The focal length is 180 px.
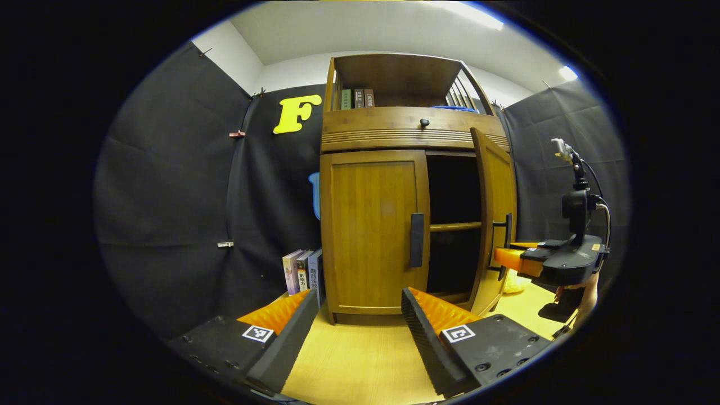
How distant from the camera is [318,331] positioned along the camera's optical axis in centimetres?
39.4

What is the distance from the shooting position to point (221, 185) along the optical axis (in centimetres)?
74.9

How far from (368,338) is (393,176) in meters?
0.479

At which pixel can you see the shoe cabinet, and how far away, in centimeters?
(394, 129), 39.4 centimeters

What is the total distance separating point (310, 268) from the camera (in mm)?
514

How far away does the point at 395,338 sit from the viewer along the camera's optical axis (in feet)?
1.101

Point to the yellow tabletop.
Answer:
(360, 360)

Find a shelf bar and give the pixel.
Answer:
(455, 226)

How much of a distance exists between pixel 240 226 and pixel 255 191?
8.85 inches

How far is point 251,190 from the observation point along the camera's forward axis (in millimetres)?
836

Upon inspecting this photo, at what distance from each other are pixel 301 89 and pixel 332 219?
975 millimetres

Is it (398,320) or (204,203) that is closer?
(398,320)

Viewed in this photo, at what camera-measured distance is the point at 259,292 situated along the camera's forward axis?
79.3 centimetres

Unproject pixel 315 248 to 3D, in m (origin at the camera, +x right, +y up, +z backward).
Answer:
(-0.212, -0.242, -0.830)

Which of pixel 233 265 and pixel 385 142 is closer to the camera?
pixel 385 142

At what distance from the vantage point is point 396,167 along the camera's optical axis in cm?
39.6

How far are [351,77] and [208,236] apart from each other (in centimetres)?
109.5

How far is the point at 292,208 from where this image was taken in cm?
83.5

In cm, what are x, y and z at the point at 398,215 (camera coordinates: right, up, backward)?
(8.8, -2.6, -39.4)
